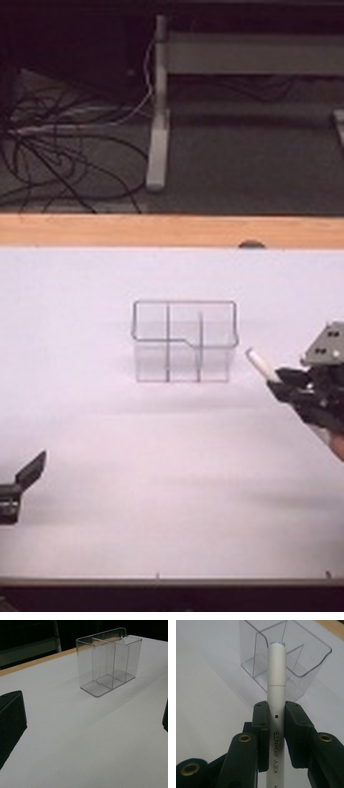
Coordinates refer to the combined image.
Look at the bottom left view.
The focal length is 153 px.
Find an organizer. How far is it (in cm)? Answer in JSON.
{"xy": [108, 660], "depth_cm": 27.7}
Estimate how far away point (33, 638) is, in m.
1.781
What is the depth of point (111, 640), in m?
0.330
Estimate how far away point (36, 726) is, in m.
0.253
